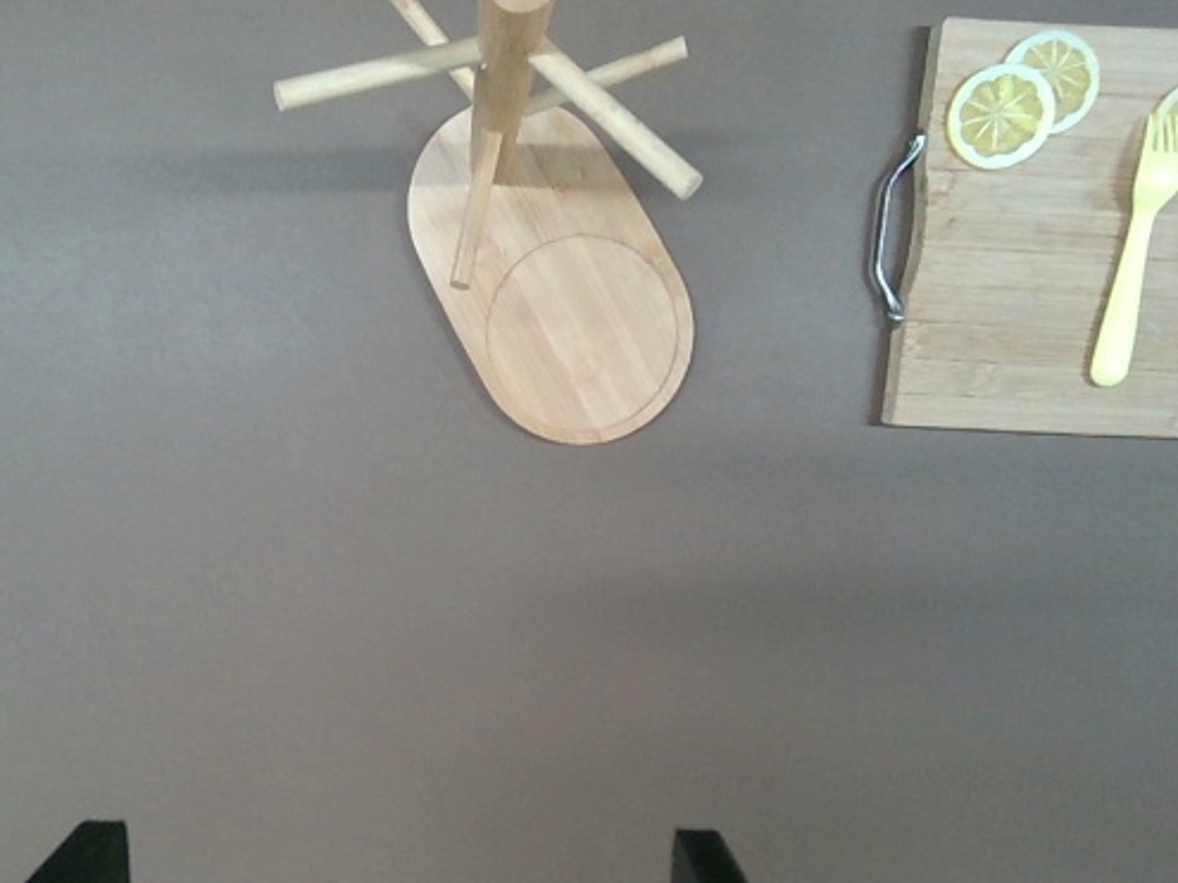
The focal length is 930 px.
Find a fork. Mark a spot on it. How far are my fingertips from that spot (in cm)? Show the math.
Where the fingertips would meet: pixel (401, 880), depth ≈ 16.4 cm
Fork: pixel (1157, 177), depth ≈ 55.0 cm
Ahead = object depth - fingertip depth = 55.0 - 16.4 = 38.6 cm
Right of the fingertips ≈ 43.0 cm
Down from the fingertips ≈ -27.5 cm
Total distance = √(ahead² + right² + down²) = √(38.6² + 43.0² + (-27.5)²) = 64.0 cm
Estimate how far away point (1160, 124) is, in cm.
54.9
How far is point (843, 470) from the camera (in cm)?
60.3
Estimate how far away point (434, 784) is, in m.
0.640
